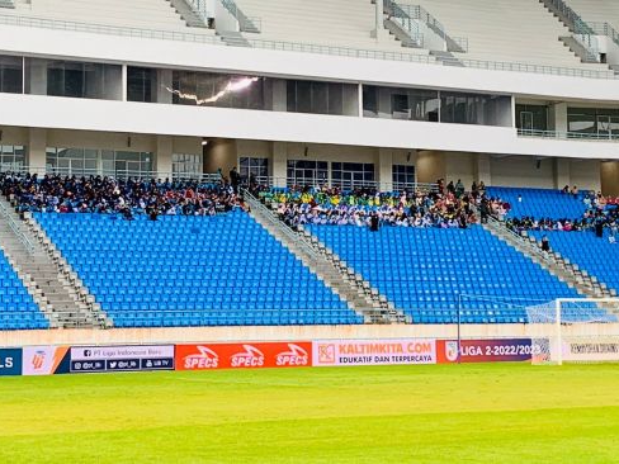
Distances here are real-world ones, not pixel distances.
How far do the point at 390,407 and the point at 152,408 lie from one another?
413 centimetres

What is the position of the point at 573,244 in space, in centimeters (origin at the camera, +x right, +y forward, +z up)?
(1242, 5441, -57)

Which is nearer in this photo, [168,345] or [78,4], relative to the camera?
[168,345]

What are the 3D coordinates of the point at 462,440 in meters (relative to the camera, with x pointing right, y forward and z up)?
(1.90, 14.44, -2.59)

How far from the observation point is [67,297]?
40.3 m

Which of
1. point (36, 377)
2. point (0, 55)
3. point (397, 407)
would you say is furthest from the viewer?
point (0, 55)

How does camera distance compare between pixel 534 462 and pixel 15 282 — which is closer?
pixel 534 462

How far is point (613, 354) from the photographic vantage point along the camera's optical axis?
3857cm

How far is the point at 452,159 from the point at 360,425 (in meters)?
46.2

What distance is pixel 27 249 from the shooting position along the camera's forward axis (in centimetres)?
4320

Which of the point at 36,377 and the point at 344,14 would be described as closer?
the point at 36,377

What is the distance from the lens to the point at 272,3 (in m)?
58.7

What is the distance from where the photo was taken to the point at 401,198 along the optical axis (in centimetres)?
5558

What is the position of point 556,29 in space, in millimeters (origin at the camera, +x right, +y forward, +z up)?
(13828, 64965, 11344)

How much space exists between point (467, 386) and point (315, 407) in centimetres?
633

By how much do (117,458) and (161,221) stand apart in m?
35.1

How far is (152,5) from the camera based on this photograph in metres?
55.0

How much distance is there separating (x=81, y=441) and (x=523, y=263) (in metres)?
38.0

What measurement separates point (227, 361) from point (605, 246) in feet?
82.4

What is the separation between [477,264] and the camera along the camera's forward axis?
163 ft

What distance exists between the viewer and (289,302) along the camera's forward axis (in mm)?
42670

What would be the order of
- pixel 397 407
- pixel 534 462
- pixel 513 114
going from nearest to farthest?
pixel 534 462 < pixel 397 407 < pixel 513 114

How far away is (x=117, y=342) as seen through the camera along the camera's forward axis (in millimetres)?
34857
